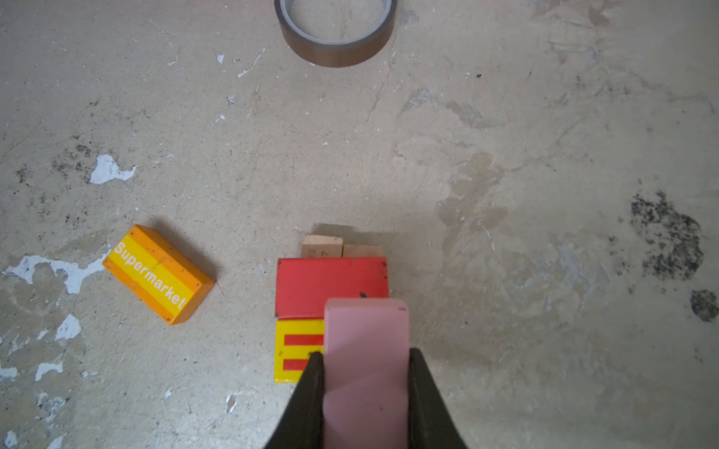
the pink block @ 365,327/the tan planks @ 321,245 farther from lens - The tan planks
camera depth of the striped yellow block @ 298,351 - 12.9 centimetres
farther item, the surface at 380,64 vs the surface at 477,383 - The surface at 380,64
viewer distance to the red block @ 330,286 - 13.4 centimetres
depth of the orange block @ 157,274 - 15.0 centimetres
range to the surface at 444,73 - 19.5 centimetres
